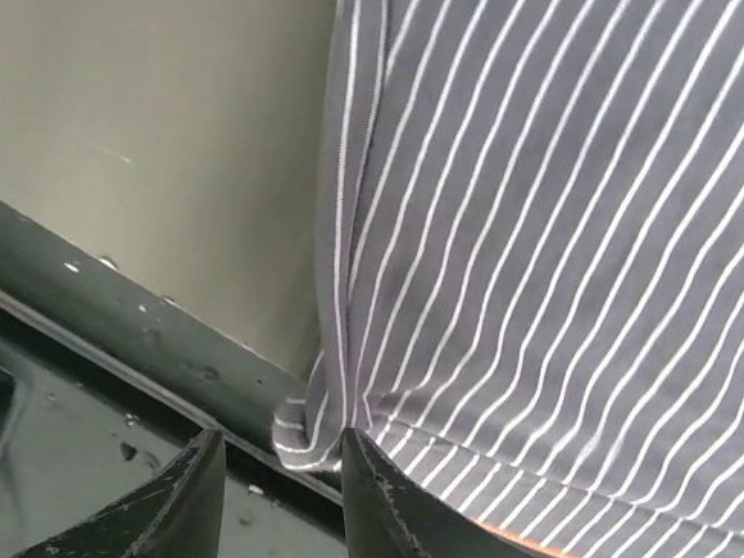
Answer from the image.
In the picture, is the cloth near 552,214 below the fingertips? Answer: no
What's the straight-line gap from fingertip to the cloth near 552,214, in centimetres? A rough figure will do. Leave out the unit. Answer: 8
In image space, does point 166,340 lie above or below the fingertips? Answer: above
